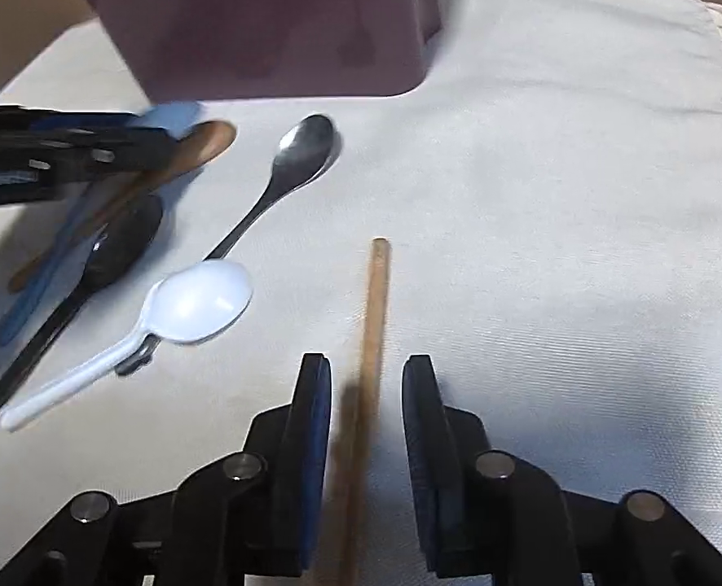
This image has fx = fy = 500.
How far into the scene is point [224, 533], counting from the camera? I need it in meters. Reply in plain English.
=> Maybe 0.065 m.
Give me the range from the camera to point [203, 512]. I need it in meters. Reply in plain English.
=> It's 0.069 m away.
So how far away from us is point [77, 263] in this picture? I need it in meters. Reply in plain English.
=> About 0.211 m.
